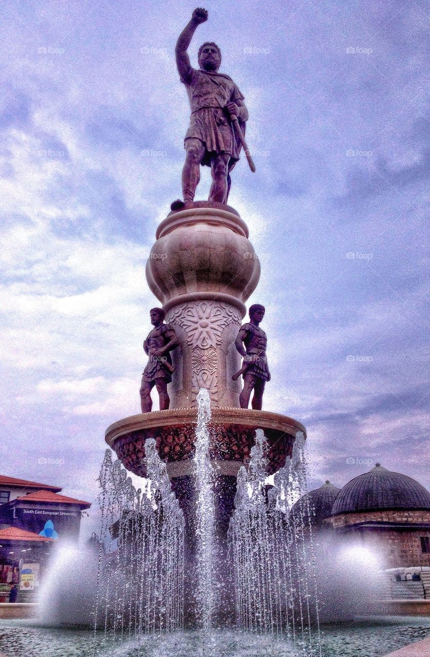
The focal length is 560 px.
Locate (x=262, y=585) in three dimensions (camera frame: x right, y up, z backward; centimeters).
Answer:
(51, -276, -597)

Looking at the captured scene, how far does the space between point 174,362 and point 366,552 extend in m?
4.10

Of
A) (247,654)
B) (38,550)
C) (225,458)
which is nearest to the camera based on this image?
(247,654)

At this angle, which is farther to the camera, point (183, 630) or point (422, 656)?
point (183, 630)

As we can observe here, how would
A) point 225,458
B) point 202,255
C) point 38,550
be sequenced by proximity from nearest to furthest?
point 225,458 < point 202,255 < point 38,550

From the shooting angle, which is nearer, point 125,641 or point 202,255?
point 125,641

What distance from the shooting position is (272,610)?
571 centimetres

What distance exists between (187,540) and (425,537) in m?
37.9

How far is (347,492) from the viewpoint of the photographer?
143ft

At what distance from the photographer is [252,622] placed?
564cm

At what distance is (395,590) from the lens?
1460cm

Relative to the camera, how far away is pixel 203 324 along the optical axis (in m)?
8.23

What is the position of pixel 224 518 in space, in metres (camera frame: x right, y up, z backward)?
(0.12, -2.33, -6.84)

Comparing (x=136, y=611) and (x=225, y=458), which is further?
(x=225, y=458)

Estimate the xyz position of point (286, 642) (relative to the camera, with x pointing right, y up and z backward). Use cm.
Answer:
(64, -280, -498)

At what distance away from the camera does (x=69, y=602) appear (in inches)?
241

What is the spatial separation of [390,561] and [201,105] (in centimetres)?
3609

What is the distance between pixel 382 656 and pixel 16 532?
95.7 ft

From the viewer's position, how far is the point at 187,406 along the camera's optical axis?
7.68 meters

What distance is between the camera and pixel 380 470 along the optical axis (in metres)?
44.6

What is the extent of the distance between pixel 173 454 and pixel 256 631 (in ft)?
6.98

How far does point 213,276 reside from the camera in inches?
330

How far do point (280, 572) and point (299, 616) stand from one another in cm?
52
